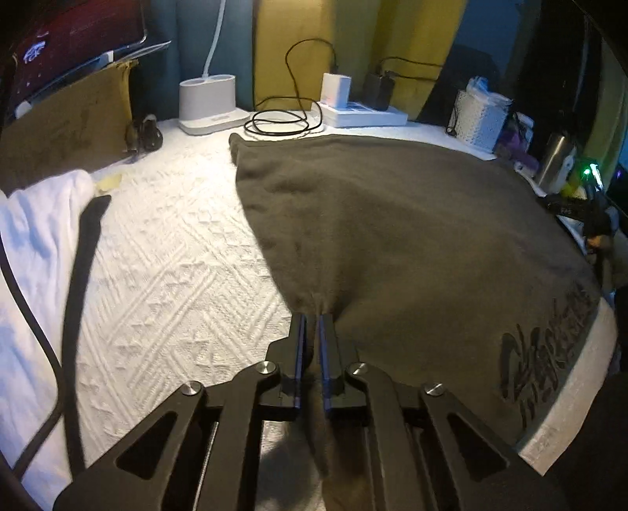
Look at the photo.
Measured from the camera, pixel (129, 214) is 0.163 m away.
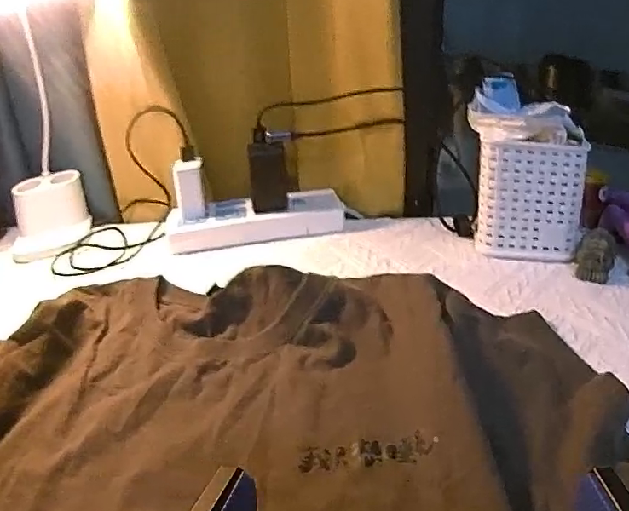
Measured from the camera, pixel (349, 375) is 0.329 m away.
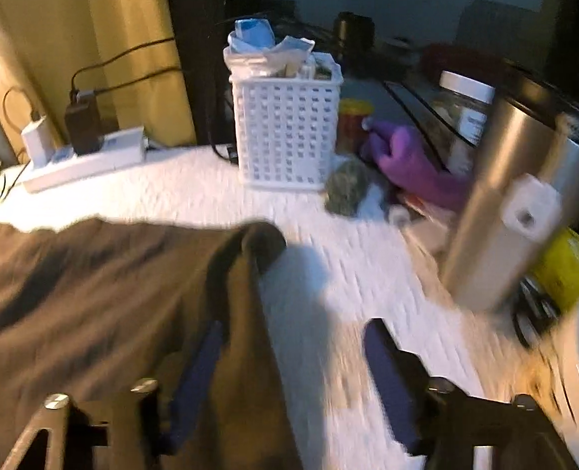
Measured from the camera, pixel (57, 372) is 0.149 m away.
